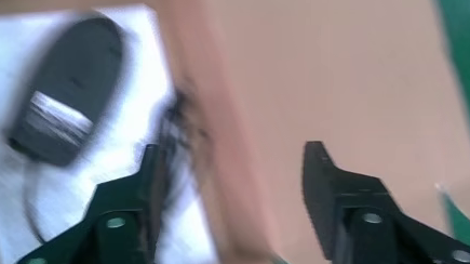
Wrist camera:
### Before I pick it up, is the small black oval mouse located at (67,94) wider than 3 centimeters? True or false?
true

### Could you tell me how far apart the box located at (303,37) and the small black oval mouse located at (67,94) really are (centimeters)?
18.6 centimeters

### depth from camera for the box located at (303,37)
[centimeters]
37.2 centimeters

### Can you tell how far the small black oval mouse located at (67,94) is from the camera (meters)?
0.308 meters

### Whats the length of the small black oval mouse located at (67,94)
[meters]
0.108 meters

